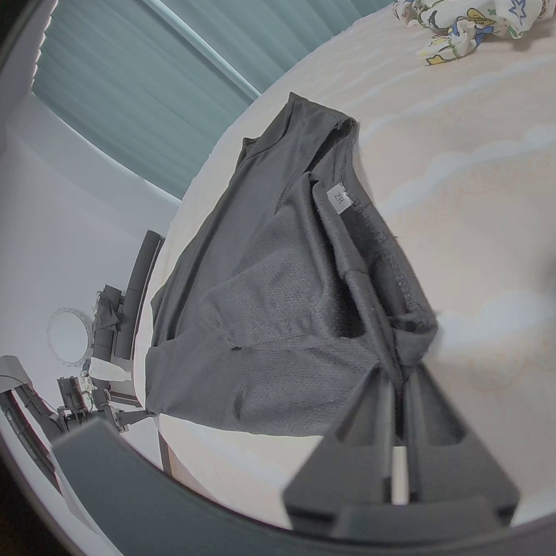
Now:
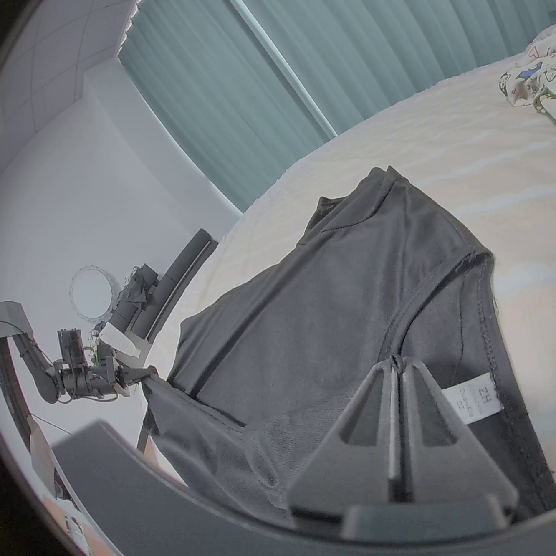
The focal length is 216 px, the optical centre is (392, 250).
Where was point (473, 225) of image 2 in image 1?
[350, 111]
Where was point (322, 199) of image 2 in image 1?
[245, 139]
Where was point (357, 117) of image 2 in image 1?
[278, 72]
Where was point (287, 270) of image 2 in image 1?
[224, 200]
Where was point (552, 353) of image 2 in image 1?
[393, 158]
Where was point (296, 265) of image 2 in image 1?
[230, 193]
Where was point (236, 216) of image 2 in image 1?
[178, 204]
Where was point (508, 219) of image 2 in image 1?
[375, 99]
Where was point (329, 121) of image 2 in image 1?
[250, 82]
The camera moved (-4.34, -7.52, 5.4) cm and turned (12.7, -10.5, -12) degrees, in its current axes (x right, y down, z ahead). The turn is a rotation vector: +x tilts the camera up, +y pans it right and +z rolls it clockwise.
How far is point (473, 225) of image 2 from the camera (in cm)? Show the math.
In image 1: (350, 111)
Lens distortion: too large to triangulate
Depth by eye ≈ 16.7 cm
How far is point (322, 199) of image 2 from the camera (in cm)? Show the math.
In image 1: (245, 139)
Lens distortion: too large to triangulate
Depth by eye ≈ 31.5 cm
